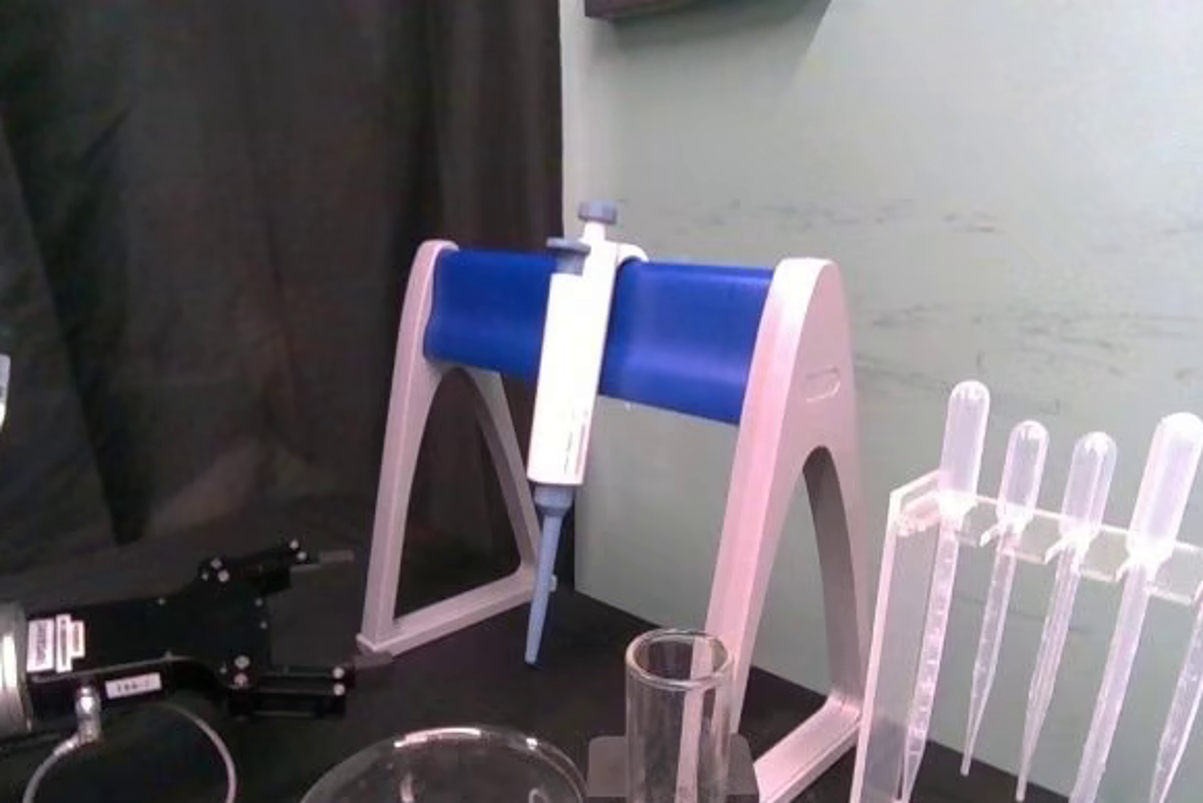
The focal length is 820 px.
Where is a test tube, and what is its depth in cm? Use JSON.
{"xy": [679, 669], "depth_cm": 14.0}
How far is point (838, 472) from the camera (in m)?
0.381
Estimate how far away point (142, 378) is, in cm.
72.4
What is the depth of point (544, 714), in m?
0.514
